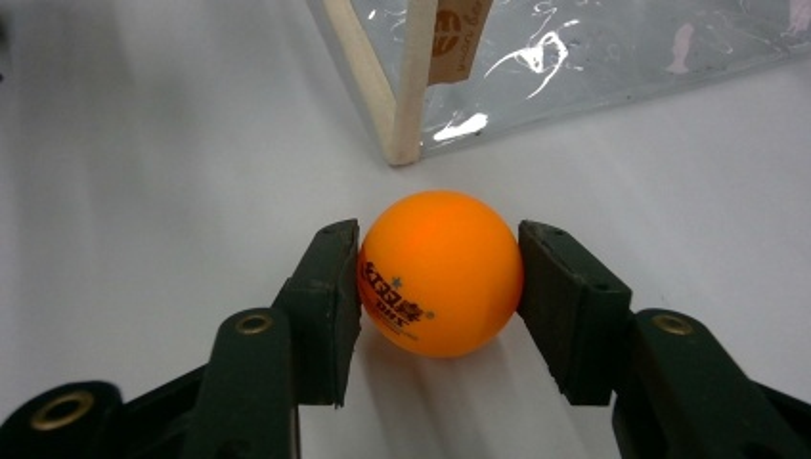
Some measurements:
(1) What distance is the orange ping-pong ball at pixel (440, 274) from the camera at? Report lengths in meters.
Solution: 0.074 meters.
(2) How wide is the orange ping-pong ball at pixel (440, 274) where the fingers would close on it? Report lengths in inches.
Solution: 1.3 inches.
